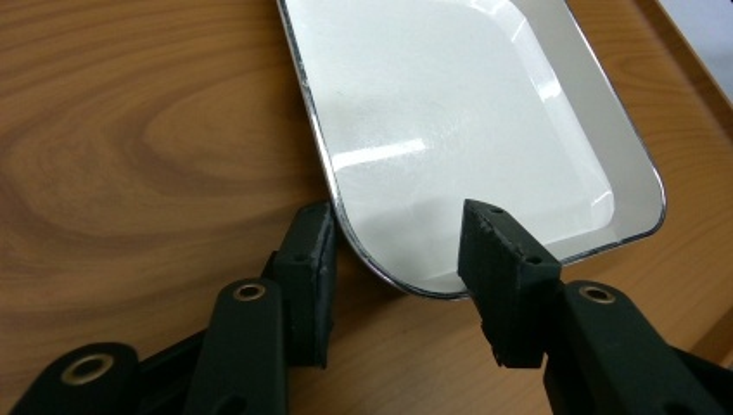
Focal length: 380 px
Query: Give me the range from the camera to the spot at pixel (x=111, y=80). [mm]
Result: 108 mm
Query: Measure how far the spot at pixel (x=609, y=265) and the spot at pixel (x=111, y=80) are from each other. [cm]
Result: 19.5 cm
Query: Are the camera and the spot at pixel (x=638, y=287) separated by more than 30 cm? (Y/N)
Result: N
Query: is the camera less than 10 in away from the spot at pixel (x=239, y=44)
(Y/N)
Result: Y
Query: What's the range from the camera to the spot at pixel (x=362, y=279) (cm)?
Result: 11.5 cm
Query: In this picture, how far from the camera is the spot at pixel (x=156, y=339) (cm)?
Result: 8.9 cm
